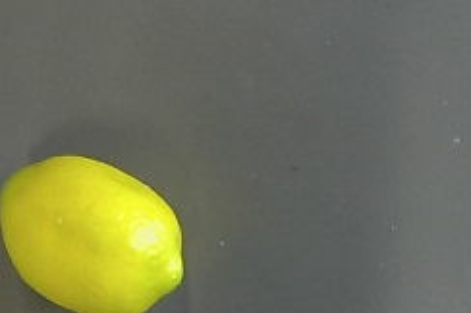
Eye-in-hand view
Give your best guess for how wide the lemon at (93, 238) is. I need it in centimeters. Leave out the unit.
6.0
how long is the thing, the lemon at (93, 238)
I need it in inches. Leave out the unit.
3.5
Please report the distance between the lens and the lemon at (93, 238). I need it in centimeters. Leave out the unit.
37.8
